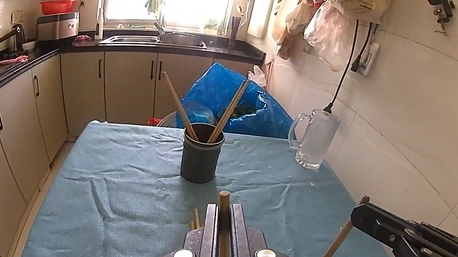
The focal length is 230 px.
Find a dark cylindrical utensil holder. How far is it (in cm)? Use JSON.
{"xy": [199, 156], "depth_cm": 42.5}
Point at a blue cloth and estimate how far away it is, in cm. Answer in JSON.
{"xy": [119, 206], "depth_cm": 36.7}
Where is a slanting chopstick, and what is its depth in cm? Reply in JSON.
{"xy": [176, 101], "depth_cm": 40.9}
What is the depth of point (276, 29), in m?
1.029
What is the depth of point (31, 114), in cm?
92.8
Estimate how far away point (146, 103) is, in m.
1.492
